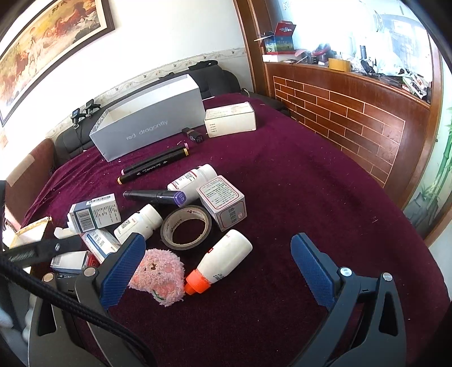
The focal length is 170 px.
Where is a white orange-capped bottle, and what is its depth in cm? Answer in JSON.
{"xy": [223, 261], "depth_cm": 13.2}
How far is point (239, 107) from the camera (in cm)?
33.6
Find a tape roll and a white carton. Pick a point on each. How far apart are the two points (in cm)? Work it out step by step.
Tape roll: pixel (186, 227), depth ≈ 19.4 cm
White carton: pixel (230, 118), depth ≈ 32.0 cm
Gap across the image ≈ 18.7 cm
Depth gap = 32.0 − 19.4 = 12.6 cm
Straight-line distance = √(gap across the image² + depth gap²) = √(18.7² + 12.6²) = 22.5 cm
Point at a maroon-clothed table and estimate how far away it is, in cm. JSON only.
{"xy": [311, 183], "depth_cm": 19.8}
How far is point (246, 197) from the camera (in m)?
0.209
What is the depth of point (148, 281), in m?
0.123
